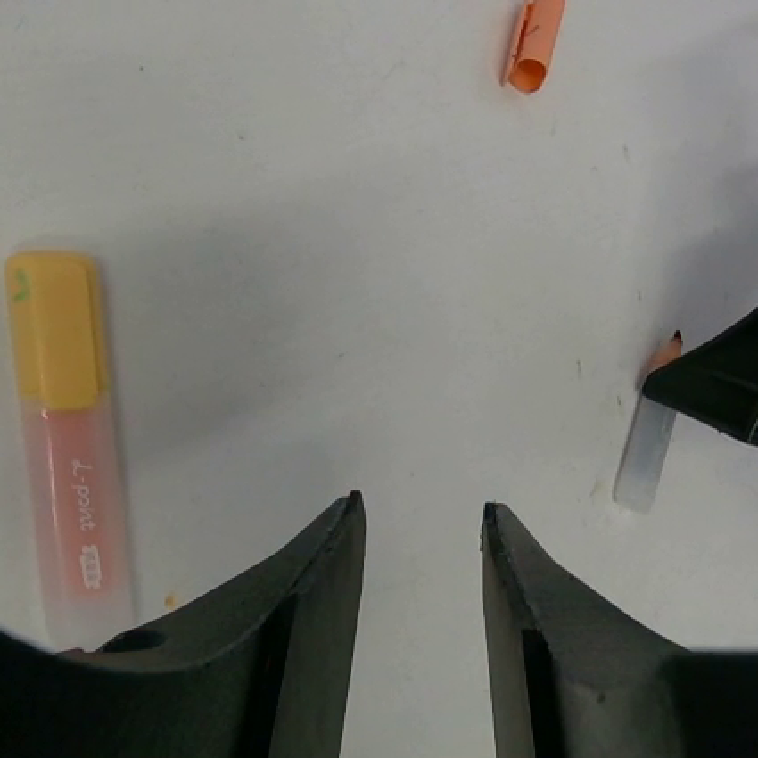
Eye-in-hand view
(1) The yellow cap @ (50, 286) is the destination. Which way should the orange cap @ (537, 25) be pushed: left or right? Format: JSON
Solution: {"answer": "left"}
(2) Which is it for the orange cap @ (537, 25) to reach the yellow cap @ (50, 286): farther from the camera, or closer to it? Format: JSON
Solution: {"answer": "closer"}
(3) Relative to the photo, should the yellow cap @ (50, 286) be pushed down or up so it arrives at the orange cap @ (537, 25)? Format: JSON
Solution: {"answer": "up"}
